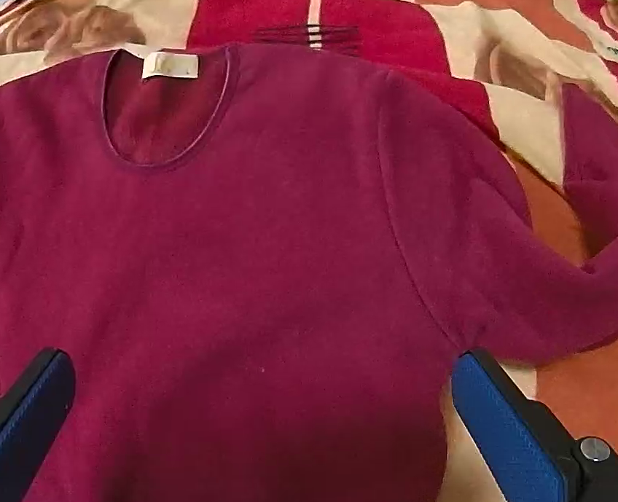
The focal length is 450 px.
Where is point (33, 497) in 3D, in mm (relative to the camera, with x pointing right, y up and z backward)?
(-129, -124, -166)

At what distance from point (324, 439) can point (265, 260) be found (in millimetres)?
97

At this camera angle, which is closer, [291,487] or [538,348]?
[291,487]

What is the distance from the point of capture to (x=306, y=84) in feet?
0.92

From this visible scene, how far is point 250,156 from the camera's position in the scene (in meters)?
0.26

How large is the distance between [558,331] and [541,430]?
0.15 meters

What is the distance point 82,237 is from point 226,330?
0.11 metres

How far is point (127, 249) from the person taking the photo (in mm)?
244

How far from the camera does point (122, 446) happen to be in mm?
186

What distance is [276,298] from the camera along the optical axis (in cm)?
22.5

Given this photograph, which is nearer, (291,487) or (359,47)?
(291,487)

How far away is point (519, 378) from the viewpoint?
0.22 meters

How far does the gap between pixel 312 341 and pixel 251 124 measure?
0.466ft

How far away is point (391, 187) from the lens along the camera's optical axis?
0.828ft

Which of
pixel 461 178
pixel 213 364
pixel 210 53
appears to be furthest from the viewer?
pixel 210 53

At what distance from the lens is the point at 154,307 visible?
0.23 metres

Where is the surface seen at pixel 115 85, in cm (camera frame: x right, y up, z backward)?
(-14.4, 12.5, -30.0)

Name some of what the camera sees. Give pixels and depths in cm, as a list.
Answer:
- soft patterned blanket (400,14): 42.8 cm
